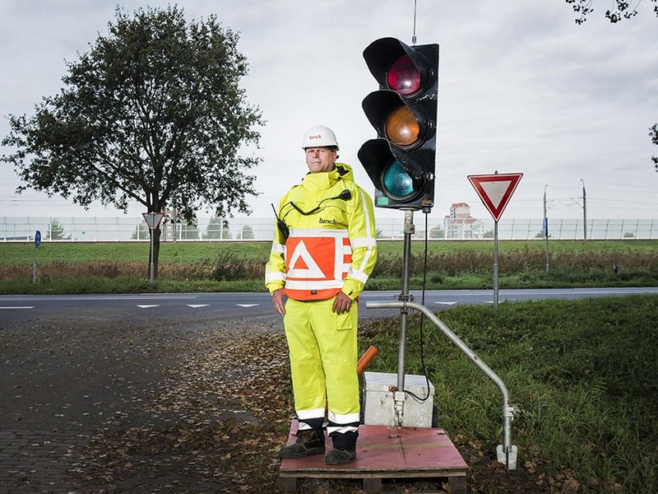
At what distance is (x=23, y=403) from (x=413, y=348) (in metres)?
5.07

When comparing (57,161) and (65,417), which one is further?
(57,161)

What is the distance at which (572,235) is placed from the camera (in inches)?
2798

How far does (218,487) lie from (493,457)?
2.24 meters

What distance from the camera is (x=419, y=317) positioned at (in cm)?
1323

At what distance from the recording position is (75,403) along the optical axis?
25.2 ft

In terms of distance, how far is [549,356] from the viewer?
8.77 metres

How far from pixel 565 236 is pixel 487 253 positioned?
40536mm

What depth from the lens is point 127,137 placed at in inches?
1156

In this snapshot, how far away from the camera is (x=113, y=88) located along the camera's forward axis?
2888 cm

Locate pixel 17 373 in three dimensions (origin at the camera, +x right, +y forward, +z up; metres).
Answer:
(-4.29, 9.37, -1.74)

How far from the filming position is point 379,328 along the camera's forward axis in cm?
1186

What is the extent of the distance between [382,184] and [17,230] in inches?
2578

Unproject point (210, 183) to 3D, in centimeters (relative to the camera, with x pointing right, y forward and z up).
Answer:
(-517, 2959, 278)

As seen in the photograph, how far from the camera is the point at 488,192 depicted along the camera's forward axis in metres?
12.9

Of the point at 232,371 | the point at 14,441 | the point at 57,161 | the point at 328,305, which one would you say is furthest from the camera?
the point at 57,161

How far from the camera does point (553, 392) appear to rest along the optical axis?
279 inches

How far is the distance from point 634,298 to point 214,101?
19.5 metres

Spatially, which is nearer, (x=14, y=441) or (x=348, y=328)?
(x=348, y=328)

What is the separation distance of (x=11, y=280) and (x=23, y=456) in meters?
24.2

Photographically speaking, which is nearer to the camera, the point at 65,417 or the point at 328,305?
the point at 328,305

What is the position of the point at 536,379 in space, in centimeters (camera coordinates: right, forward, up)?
(240, 786, -153)

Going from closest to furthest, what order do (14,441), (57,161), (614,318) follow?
(14,441), (614,318), (57,161)
